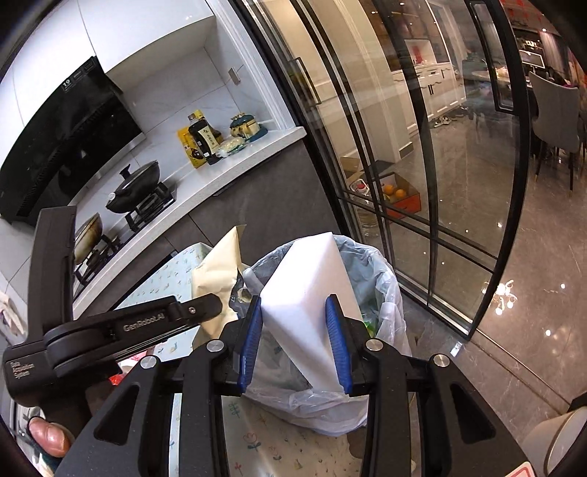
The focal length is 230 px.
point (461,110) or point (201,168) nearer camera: point (461,110)
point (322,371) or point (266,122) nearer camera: point (322,371)
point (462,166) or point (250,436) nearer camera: point (250,436)
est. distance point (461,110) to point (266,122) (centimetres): 83
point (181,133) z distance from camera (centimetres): 99
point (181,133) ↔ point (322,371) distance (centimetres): 126
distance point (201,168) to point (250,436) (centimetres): 112
